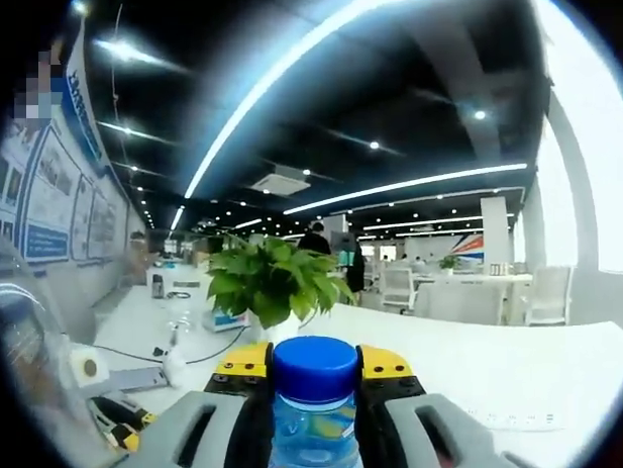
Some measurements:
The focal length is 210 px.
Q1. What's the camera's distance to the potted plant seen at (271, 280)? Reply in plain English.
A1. Its depth is about 0.46 meters.

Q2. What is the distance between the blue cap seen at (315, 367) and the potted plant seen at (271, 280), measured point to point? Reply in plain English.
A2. Roughly 0.40 meters in a straight line.

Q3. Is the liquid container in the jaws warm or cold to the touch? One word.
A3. Unknown

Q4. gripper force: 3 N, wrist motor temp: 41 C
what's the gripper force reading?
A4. The gripper force reads 3 N.

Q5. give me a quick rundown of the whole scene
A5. A gripper with yellow and black parts is holding a clear bottle with a blue cap in front of a white desk. A leafy green plant sits just behind it, with cables and other items off to the left. Further back there are desks, white chairs and people under a dark ceiling with bright strip lights.

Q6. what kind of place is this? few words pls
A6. Open-plan office

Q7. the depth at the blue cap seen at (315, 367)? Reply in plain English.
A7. Somewhere near 0.08 meters.

